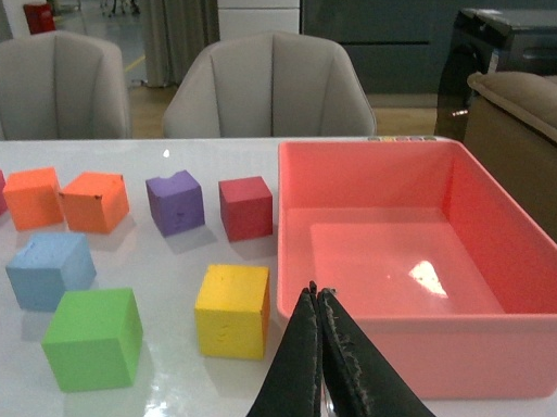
As seen in the photo, which lies farther from the camera: point (84, 114) or point (453, 389)? Use a full sentence.
Answer: Of point (84, 114) and point (453, 389), the camera is farther from point (84, 114).
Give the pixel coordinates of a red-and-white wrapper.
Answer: I'd need a view that shows the red-and-white wrapper, and this one doesn't.
Find a pink bin. Give the pixel, then the depth in mm.
Answer: (438, 262), 536 millimetres
